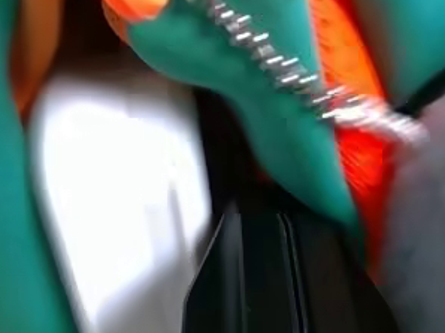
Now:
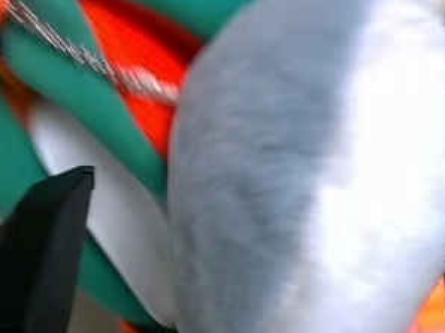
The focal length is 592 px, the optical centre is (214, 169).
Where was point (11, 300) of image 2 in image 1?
on the gripper
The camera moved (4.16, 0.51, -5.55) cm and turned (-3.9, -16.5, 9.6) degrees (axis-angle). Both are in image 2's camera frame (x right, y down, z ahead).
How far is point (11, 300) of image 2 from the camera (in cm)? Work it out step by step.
Same point in image 1: it moves with the camera, so can't triangulate
Depth ≈ 8.4 cm
